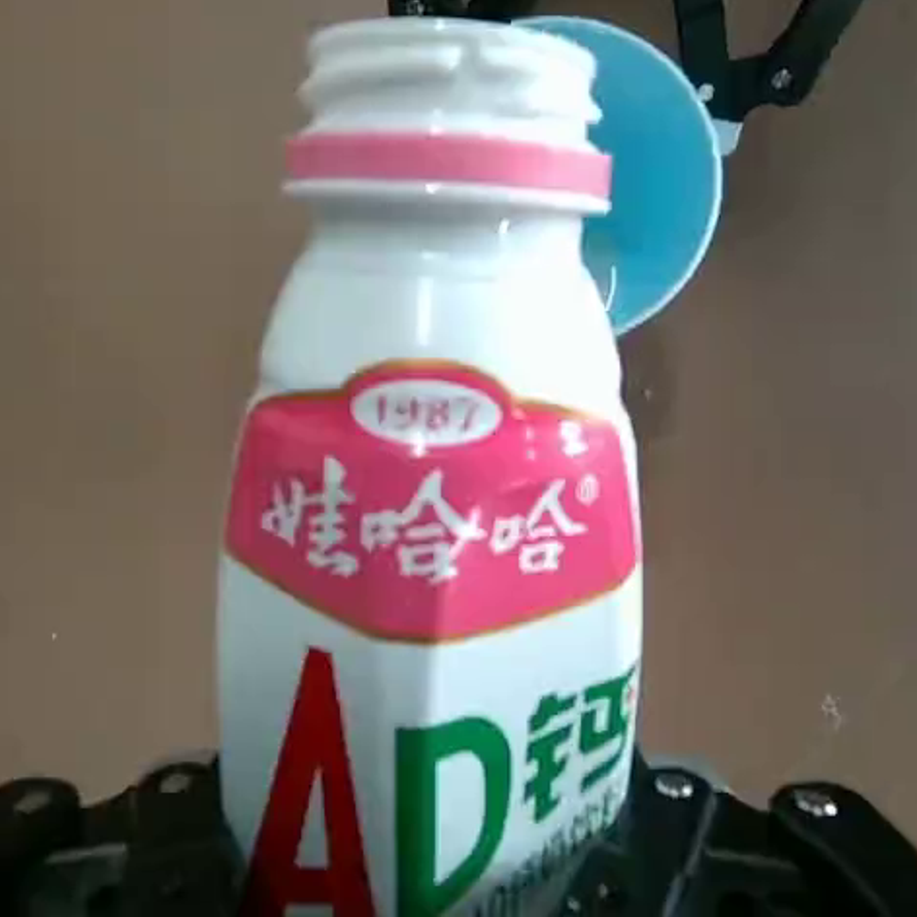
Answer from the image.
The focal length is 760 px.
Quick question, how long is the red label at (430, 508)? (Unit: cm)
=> That's around 4.6 cm.
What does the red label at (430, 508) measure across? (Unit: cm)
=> Something like 2.7 cm.
